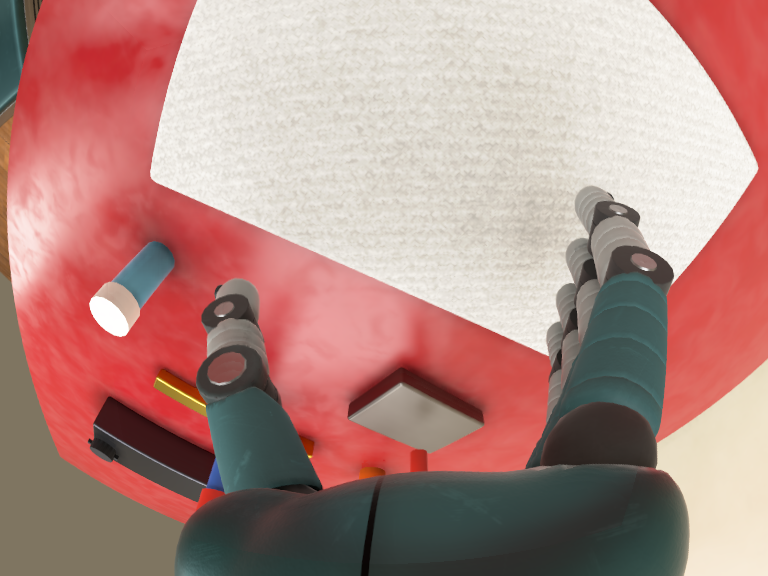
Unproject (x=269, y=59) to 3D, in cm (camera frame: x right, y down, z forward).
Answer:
(-5.2, -10.3, 12.9)

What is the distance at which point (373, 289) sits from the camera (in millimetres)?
219

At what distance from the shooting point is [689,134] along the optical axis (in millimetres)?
132

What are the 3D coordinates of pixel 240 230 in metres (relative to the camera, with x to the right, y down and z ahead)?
(-0.086, -0.034, 0.196)

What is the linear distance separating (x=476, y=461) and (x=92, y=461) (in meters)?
0.82

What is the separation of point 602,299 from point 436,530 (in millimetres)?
61

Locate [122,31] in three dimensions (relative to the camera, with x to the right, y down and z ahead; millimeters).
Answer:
(-145, -143, 119)

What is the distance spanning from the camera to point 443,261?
0.19m

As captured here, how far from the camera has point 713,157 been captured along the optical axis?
0.14 meters

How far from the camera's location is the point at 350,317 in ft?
0.77

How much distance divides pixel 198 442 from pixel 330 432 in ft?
0.64

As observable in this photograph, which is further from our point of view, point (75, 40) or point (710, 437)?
point (710, 437)

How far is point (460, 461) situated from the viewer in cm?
36.2

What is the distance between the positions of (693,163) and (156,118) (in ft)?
1.03

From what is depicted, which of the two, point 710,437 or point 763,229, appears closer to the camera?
point 763,229

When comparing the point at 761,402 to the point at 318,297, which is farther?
the point at 761,402

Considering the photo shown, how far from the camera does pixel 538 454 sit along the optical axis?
64mm

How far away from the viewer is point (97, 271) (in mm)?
218

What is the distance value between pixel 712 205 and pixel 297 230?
0.870 ft

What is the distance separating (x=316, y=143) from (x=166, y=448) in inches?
15.92

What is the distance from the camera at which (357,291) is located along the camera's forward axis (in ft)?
0.72

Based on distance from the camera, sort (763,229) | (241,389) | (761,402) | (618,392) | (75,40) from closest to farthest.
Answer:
(618,392) → (241,389) → (75,40) → (763,229) → (761,402)

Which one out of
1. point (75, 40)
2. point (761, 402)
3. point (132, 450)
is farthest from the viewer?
point (761, 402)
